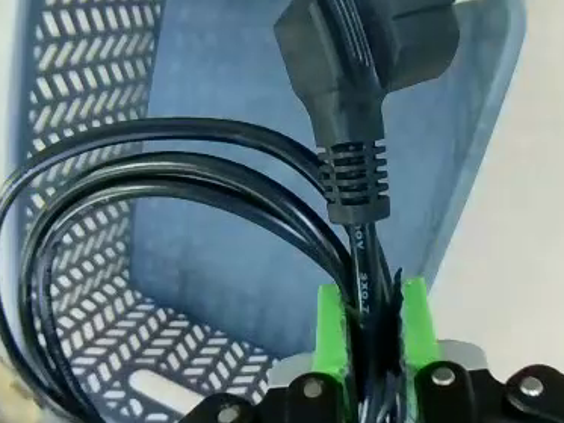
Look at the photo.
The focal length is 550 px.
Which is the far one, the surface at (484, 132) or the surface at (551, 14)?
the surface at (551, 14)
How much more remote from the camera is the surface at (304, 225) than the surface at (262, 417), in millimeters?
44mm
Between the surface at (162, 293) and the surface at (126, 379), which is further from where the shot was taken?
the surface at (162, 293)
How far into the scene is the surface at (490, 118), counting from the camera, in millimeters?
182mm
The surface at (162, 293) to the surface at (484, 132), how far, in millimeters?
312mm
